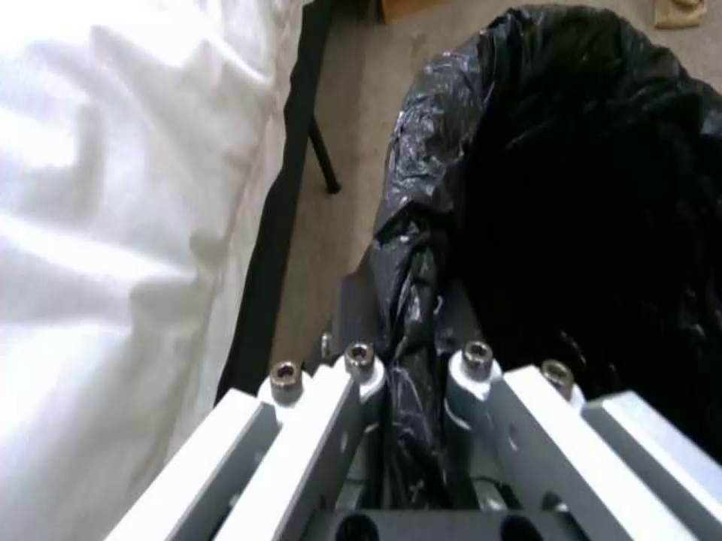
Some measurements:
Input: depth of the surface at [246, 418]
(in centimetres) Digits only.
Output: 7.7
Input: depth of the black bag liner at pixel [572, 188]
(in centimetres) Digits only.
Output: 18.6
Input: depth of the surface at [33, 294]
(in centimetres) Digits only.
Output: 14.7
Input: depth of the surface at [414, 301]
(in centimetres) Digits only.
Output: 10.1
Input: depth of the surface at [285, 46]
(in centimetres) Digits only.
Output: 45.1
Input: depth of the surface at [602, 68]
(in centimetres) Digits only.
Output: 15.6
